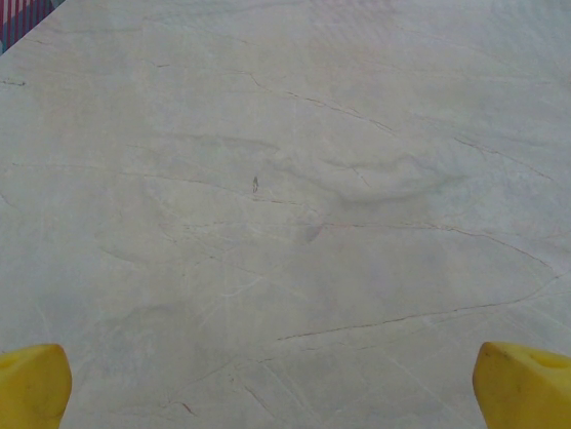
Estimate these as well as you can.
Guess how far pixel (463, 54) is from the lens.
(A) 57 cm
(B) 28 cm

(B)

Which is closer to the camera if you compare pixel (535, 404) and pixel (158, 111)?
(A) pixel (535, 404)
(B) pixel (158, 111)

(A)

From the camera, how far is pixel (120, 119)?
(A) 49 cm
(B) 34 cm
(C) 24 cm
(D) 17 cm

(C)

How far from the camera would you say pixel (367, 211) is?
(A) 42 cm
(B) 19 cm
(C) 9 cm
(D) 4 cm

(B)

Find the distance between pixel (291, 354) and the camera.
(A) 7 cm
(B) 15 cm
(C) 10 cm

(B)

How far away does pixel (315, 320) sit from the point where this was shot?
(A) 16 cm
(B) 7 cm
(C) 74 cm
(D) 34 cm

(A)

